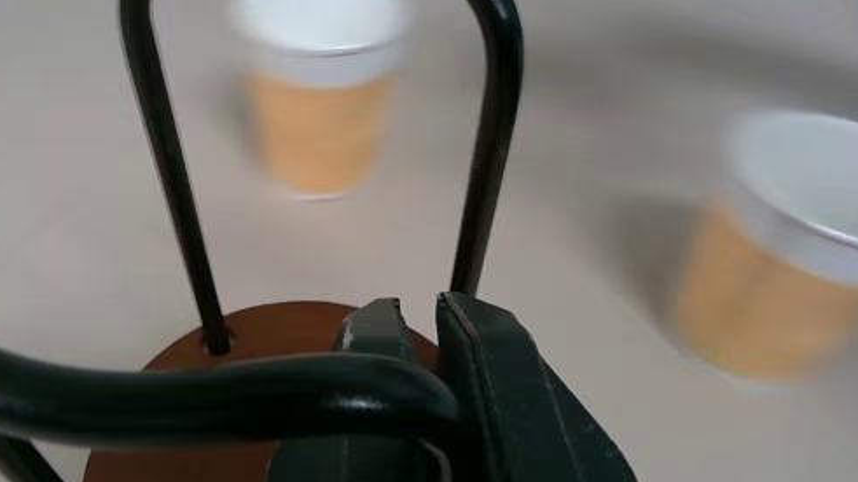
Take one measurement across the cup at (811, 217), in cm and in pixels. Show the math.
True size: about 10.0 cm
Endpoints: (756, 378), (845, 121)
Apparent size = sqrt((845 - 756)^2 + (378 - 121)^2) = 272 px
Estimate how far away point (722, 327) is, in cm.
25.6
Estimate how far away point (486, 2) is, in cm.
8.7
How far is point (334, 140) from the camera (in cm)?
31.0
